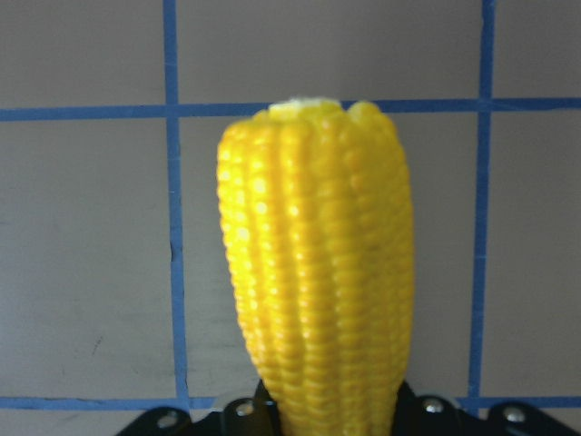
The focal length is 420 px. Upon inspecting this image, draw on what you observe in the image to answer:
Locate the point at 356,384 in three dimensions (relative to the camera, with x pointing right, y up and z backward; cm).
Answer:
(1.6, -4.3, -10.8)

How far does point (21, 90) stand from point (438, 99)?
32.0 cm

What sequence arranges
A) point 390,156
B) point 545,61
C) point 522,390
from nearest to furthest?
point 390,156
point 545,61
point 522,390

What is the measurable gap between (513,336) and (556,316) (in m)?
0.038

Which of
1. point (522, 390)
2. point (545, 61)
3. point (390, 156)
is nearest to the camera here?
point (390, 156)

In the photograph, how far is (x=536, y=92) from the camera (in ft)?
1.030

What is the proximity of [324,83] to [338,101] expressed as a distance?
0.017 meters

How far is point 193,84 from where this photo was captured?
1.047ft

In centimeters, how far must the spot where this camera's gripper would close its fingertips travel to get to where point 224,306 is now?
19.1

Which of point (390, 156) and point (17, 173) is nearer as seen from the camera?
point (390, 156)

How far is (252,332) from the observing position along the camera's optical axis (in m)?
0.110

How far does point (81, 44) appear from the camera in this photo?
0.318 metres

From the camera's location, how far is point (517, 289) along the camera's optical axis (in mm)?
331

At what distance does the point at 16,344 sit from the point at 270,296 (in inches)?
13.54

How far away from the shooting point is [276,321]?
4.06 inches

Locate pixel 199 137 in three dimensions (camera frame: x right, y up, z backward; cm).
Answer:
(-7.3, 6.1, -32.4)

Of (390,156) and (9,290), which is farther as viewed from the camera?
(9,290)

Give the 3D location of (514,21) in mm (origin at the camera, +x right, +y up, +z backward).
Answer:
(162, 145, -308)

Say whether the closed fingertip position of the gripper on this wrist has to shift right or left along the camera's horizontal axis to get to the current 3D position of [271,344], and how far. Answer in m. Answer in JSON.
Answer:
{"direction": "left", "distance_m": 0.018}

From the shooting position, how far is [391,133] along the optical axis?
102 millimetres

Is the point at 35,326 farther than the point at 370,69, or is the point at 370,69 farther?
the point at 35,326

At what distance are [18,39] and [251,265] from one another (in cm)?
33.0

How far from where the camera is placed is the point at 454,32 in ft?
1.018

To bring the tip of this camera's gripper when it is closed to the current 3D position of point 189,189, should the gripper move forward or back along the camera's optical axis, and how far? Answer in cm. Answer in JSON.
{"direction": "forward", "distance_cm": 16.8}

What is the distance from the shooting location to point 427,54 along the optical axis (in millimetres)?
312

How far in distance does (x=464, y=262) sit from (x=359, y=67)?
171mm

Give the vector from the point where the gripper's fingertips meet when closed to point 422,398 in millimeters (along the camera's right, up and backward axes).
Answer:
(23, 9, 46)
